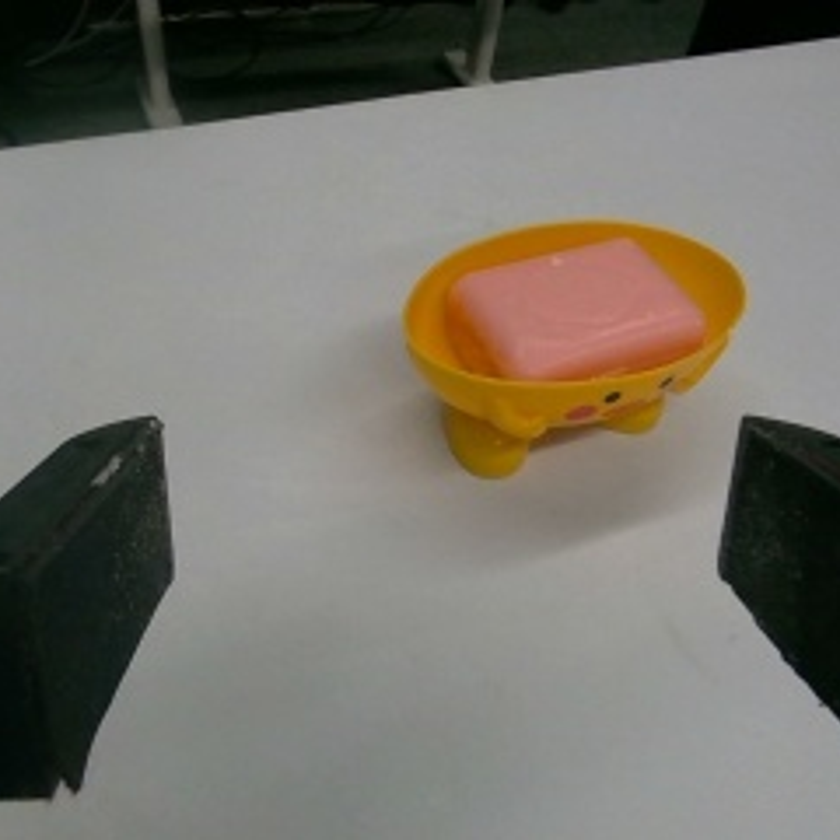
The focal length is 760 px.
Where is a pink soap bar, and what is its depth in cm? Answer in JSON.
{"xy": [579, 313], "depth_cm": 25.0}
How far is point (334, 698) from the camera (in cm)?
22.0
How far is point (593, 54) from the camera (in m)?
2.00
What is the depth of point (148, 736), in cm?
20.9
